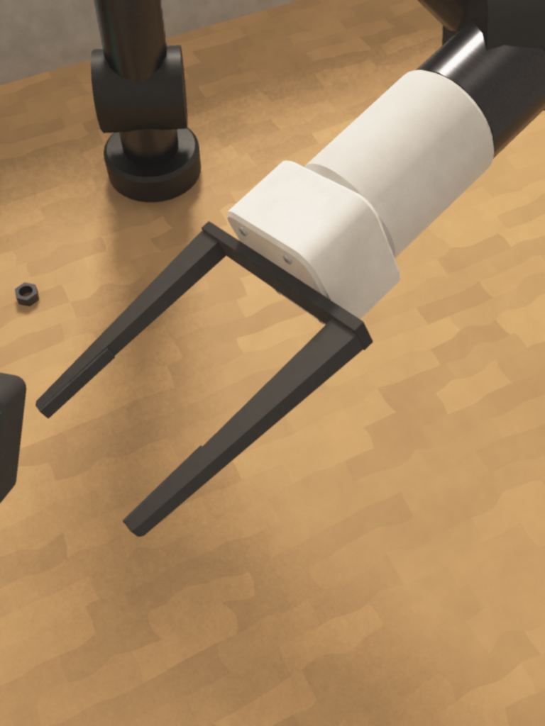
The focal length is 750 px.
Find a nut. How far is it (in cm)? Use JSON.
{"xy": [25, 290], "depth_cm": 71.2}
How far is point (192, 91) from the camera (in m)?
0.880
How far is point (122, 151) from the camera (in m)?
0.773
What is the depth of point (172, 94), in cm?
68.8
